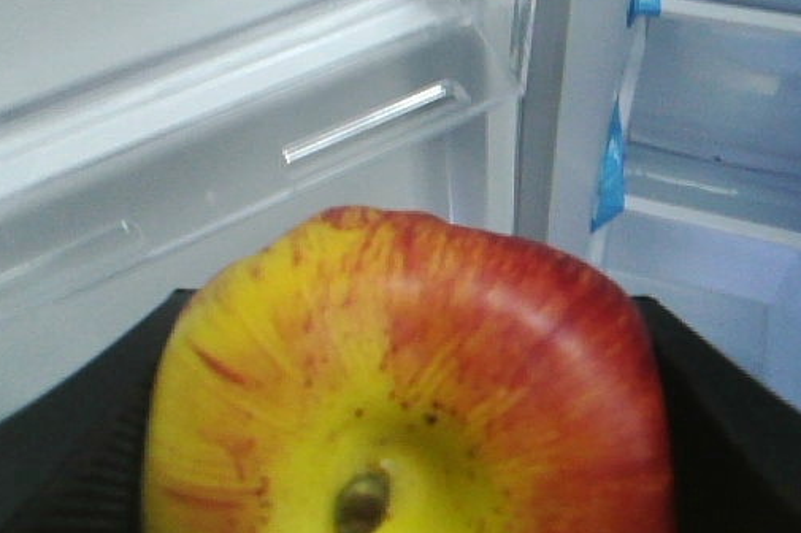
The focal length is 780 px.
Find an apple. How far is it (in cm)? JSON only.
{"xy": [400, 384], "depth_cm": 9.9}
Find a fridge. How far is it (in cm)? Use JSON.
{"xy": [616, 32], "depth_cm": 62.4}
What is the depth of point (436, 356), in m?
0.098
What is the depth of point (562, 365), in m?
0.089
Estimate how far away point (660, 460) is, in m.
0.090
